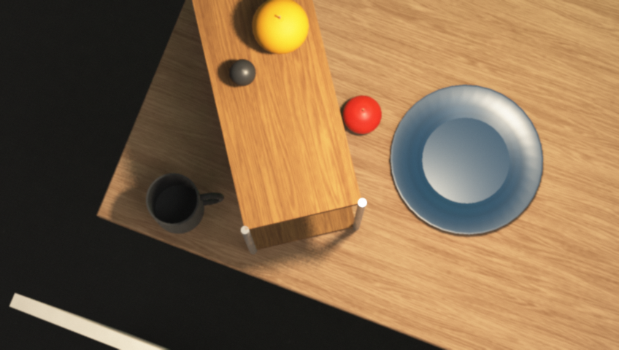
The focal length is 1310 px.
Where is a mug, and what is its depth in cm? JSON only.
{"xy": [178, 203], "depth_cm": 216.0}
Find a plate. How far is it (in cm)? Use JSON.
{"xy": [466, 159], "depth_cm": 217.2}
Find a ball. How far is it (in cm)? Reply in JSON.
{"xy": [241, 72], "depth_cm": 188.3}
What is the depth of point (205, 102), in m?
2.193
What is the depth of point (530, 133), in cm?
216.6
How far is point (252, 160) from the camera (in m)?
1.902
